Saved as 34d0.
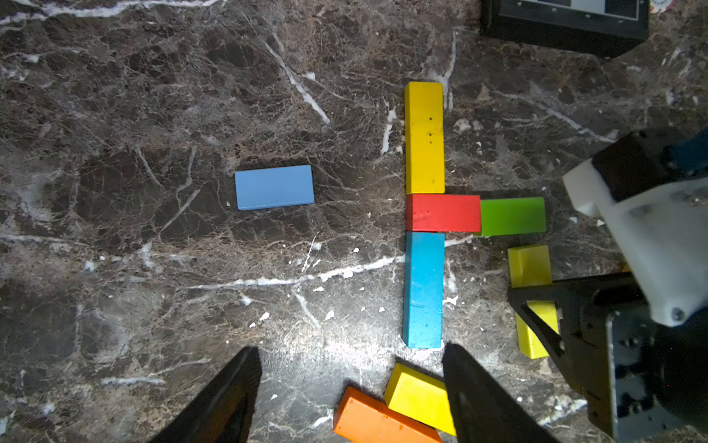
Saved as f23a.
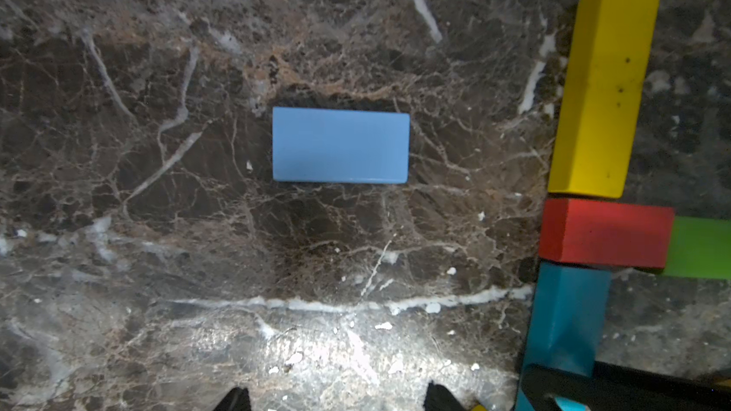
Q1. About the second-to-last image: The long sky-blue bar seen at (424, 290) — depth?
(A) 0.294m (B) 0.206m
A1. B

